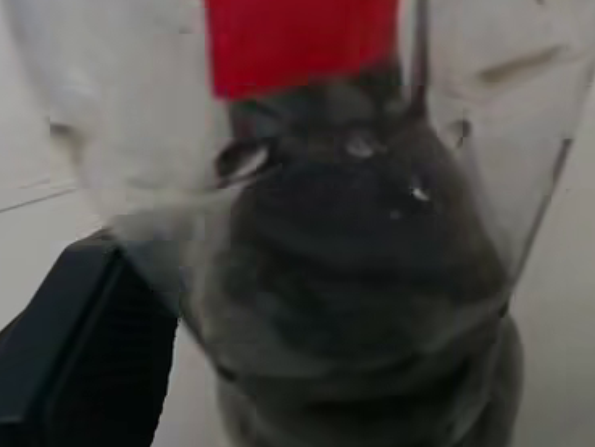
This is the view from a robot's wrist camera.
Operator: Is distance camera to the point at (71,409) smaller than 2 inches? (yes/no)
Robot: no
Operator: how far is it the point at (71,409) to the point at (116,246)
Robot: 0.8 inches
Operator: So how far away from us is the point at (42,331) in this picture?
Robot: 2.7 inches
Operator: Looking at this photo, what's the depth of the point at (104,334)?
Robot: 2.8 inches
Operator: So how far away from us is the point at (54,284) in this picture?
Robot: 2.9 inches
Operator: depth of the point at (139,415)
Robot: 3.2 inches
